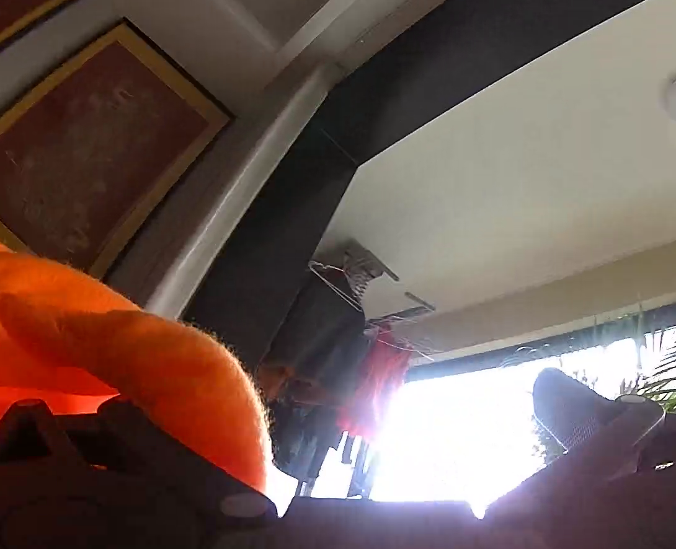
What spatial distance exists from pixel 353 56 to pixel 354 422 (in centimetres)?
163.0

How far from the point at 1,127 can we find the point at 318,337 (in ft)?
5.10

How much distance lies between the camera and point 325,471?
2.55 meters

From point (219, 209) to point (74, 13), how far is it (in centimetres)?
120.8

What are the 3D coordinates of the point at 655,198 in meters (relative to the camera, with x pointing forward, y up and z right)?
(1.551, 0.305, 1.296)

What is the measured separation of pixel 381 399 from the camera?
219.9 centimetres

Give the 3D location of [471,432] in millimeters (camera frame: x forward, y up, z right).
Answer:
(2366, -876, 720)

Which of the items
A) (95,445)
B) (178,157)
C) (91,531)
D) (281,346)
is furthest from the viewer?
(281,346)

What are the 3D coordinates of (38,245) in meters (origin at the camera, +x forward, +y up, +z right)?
(1.216, 0.079, -0.939)

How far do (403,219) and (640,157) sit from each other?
3.455ft

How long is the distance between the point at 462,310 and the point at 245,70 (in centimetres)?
172.8

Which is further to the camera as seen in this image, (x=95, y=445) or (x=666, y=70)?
(x=666, y=70)

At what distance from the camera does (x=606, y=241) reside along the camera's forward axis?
1832mm

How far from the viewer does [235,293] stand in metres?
1.29

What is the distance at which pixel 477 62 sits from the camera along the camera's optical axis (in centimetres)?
125.2

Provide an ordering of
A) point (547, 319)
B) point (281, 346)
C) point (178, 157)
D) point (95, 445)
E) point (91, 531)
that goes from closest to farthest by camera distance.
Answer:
point (91, 531), point (95, 445), point (178, 157), point (281, 346), point (547, 319)

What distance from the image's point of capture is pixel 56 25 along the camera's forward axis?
1361 millimetres

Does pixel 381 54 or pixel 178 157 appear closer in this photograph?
pixel 381 54

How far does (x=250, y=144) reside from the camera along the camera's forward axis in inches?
53.10

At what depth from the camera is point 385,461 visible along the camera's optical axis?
9.017 feet

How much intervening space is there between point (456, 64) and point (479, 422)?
6.089ft

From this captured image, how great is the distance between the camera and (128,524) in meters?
0.05

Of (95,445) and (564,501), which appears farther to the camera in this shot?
(95,445)
